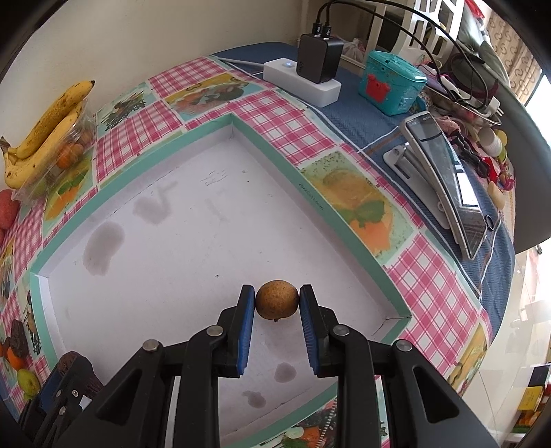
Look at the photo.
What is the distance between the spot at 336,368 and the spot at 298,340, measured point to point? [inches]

3.0 inches

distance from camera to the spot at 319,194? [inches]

5.7 inches

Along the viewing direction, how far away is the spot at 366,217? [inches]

7.0 inches

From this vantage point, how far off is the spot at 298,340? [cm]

13.6 centimeters

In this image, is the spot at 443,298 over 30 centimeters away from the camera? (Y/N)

N

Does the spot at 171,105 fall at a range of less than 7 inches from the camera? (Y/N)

N

